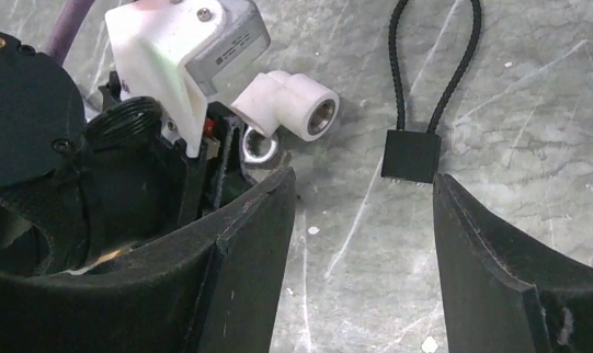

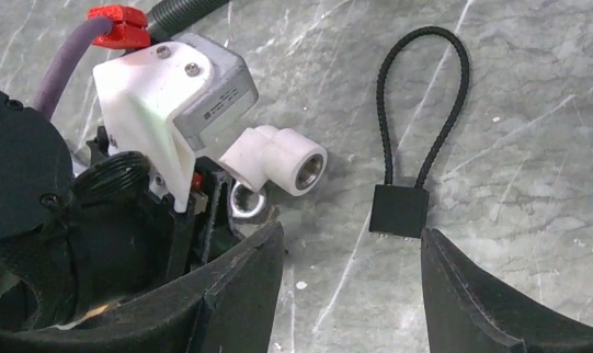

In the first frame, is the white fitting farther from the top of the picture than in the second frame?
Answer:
No.
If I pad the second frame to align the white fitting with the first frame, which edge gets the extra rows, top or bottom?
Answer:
Bottom.
